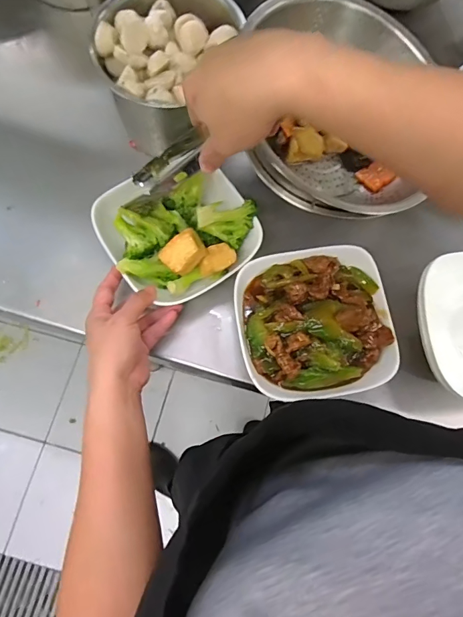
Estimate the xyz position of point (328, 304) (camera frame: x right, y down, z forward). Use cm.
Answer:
(9.4, -0.4, 40.9)

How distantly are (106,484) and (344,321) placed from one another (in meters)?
0.252

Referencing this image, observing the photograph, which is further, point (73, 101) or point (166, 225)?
point (73, 101)

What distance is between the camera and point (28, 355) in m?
1.311

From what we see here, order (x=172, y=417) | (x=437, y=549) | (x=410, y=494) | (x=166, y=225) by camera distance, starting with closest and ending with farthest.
(x=437, y=549), (x=410, y=494), (x=166, y=225), (x=172, y=417)

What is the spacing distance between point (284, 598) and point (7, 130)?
601mm

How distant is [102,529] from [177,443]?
0.952 meters

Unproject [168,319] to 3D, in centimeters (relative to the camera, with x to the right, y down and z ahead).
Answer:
(-6.4, 1.1, 42.1)

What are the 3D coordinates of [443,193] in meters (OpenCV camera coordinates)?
(0.123, -0.067, 0.244)

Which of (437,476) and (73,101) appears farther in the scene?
(73,101)

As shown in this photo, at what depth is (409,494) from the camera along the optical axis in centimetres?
20.8

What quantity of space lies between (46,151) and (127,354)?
0.354m

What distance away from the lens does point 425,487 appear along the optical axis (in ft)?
0.675

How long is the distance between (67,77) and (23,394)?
1015mm

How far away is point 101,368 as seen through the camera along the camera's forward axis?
1.168 feet

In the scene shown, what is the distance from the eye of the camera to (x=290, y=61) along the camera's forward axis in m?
0.230

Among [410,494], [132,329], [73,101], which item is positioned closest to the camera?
[410,494]

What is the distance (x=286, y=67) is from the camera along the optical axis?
23.1cm

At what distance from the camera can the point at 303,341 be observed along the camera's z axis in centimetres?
39.7

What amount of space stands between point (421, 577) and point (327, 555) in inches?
1.64

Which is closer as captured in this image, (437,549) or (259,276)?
(437,549)

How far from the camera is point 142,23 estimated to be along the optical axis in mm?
427

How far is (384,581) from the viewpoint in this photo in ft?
0.574
